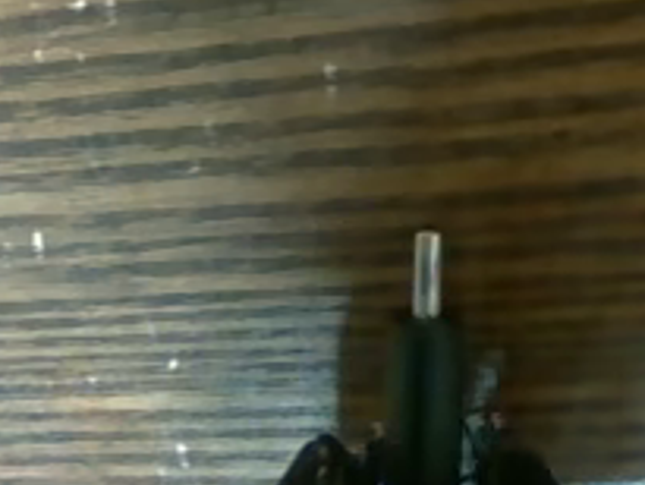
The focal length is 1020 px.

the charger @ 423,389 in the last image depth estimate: 0.09 m
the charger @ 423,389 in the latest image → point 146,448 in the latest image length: 0.04 m
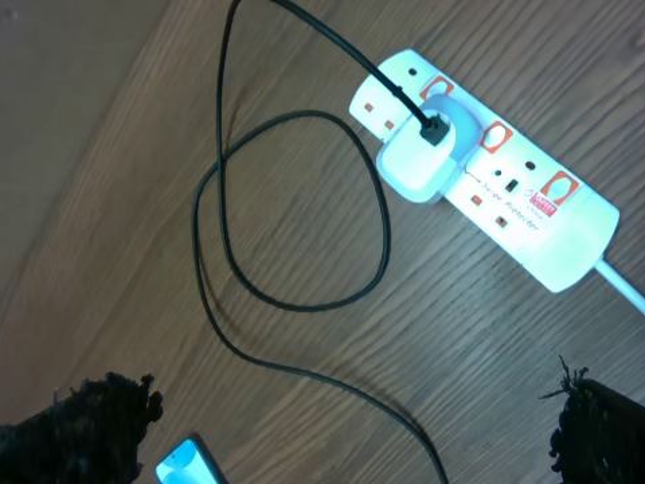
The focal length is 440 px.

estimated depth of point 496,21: 0.30 m
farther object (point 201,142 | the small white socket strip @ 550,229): point 201,142
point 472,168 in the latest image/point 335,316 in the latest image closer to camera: point 472,168 in the latest image
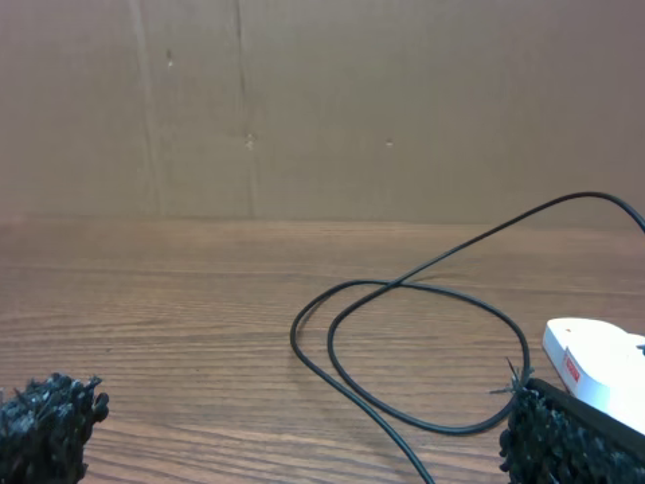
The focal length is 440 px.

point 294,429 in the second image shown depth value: 0.40 m
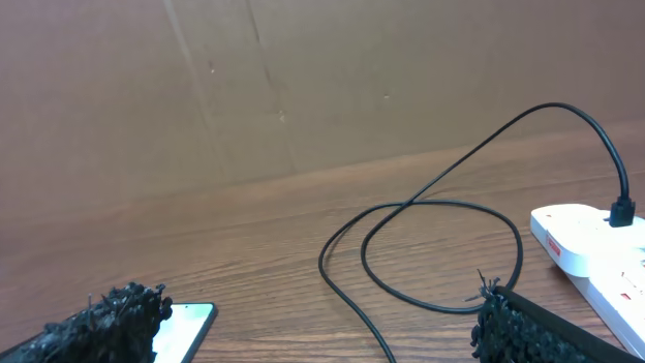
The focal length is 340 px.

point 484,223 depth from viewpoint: 0.39 m
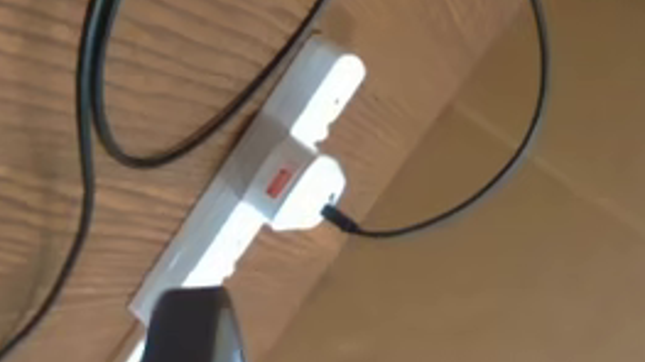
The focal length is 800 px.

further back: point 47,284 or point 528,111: point 528,111
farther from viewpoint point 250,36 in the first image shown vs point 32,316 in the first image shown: point 32,316 in the first image shown
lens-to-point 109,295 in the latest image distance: 0.45 m
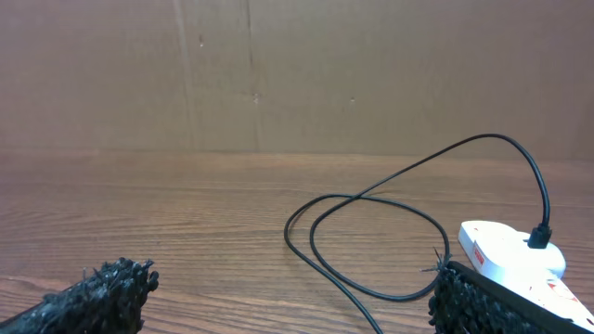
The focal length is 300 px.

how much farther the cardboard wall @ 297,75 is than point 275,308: 0.29 m
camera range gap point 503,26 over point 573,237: 0.13 m
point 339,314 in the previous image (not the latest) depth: 0.85 m
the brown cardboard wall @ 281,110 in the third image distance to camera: 0.59 m
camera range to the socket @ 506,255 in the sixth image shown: 0.28 m
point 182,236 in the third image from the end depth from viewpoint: 0.54 m
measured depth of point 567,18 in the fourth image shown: 0.49 m
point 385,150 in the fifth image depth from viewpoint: 0.75 m
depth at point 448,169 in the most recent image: 0.55 m
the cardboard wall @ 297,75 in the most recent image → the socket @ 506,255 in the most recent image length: 0.44 m
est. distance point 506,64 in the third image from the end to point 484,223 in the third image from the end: 0.29 m
